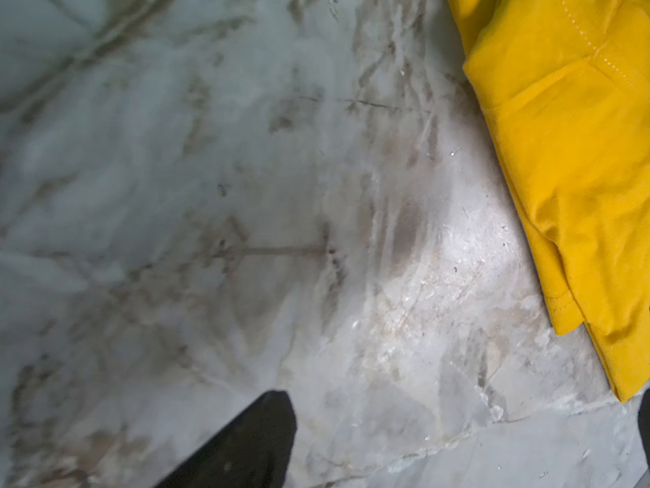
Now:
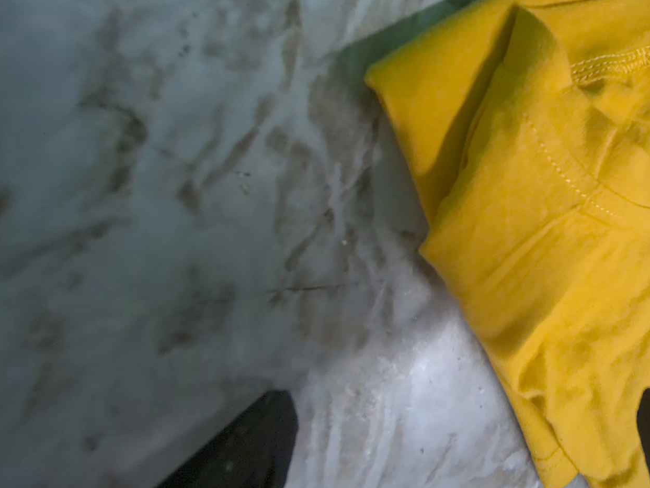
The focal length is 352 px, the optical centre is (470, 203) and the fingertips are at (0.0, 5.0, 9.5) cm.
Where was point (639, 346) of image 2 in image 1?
[640, 209]
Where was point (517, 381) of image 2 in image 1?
[535, 213]
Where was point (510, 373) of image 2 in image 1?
[528, 201]
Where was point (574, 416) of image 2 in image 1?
[582, 261]
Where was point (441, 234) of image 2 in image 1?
[480, 50]
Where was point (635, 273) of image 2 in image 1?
[637, 138]
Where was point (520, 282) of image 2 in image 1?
[540, 110]
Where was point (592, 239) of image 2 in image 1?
[600, 91]
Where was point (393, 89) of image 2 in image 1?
out of view
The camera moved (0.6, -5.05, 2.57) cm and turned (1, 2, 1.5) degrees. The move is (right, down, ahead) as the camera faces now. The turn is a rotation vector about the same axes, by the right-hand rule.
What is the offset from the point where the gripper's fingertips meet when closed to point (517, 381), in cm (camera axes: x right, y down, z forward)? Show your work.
In image 1: (535, 213)
Lens distortion: small
Without the rotation = (535, 213) rotated by (-1, -2, -1.5) degrees = (523, 218)
Disparity in y = 218 - 381 = -163 px
Pixels from centre = 218 - 203 = 15 px
Depth = (focal length * move down - pixels from centre * move ahead) / disparity = (352 * (-5.05) - 15 * 2.57) / (-163) = (-1777.6 - 38.55) / (-163) = -1816.15 / (-163) = 11.1 cm
Right of the camera: about 1.5 cm
Down from the camera: about 5.3 cm
Offset = (right, down, depth) - fingertips = (1.5, 5.3, 11.1) - (0.0, 5.0, 9.5) = (1.5, 0.3, 1.6) cm
Would closing now pinch that exact spot? maybe
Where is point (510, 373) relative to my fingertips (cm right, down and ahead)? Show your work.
In image 1: (528, 201)
Lens distortion: small
Without the rotation = (528, 201) rotated by (-1, -2, -1.5) degrees = (515, 206)
Disparity in y = 206 - 373 = -167 px
Pixels from centre = 206 - 203 = 3 px
Depth = (focal length * move down - pixels from centre * move ahead) / disparity = (352 * (-5.05) - 3 * 2.57) / (-167) = (-1777.6 - 7.71) / (-167) = -1785.31 / (-167) = 10.7 cm
Right of the camera: about 1.2 cm
Down from the camera: about 4.8 cm
Offset = (right, down, depth) - fingertips = (1.2, 4.8, 10.7) - (0.0, 5.0, 9.5) = (1.2, -0.2, 1.2) cm
Would closing now pinch that exact spot? maybe
